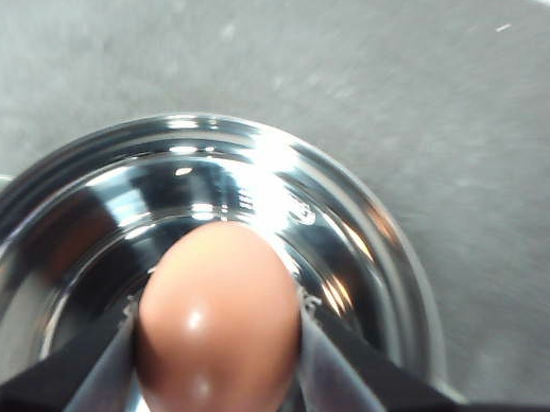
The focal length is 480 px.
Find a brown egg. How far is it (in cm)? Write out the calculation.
Position in the image: (218, 330)
Edges: (137, 335), (298, 335)
Size in the image = 298 - 137 = 161 px
Actual size ≈ 3.9 cm
Depth = focal length × actual size / size in the image = 480 × 3.9 / 161 = 11.6 cm
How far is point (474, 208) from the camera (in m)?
0.367
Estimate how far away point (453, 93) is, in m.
0.412
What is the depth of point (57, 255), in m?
0.266
